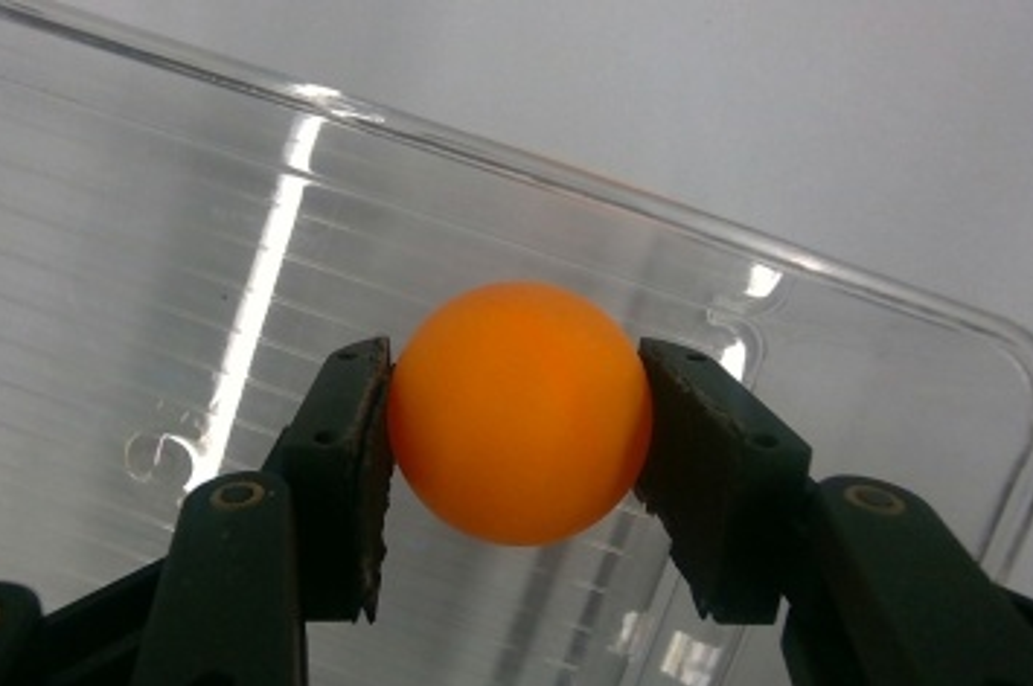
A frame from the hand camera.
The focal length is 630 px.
Q1. For a two-finger grasp, how wide is the orange ball in cm? Digits only.
A1. 3.5

Q2. Estimate the camera's range to the orange ball. (in cm) Digits only.
A2. 7.6

